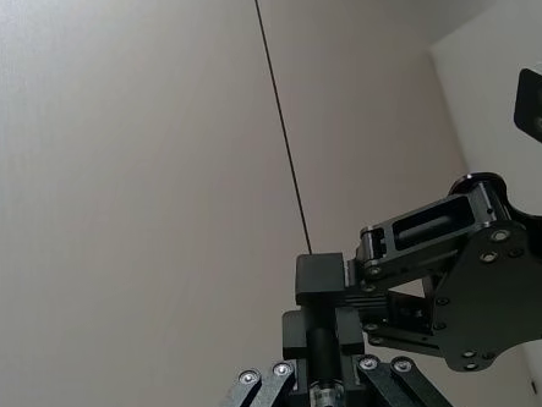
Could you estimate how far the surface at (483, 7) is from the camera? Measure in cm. Somewhere near 101.4 centimetres.
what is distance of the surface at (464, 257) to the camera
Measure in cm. I'd say 17.0 centimetres.
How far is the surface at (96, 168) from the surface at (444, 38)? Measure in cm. I get 63.0 centimetres.
